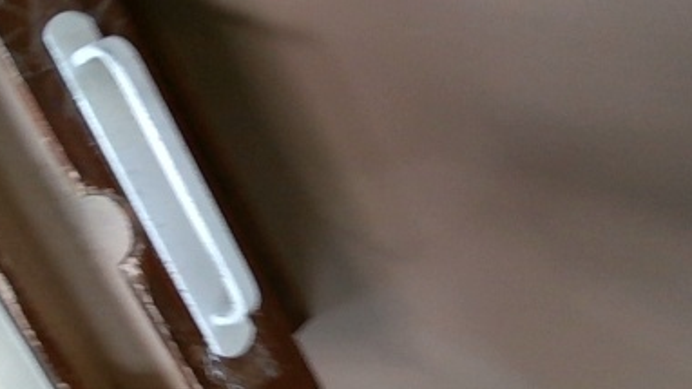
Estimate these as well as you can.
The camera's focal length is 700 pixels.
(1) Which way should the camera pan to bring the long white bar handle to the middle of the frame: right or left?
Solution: left
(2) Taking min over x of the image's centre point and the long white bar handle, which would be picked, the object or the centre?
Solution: the object
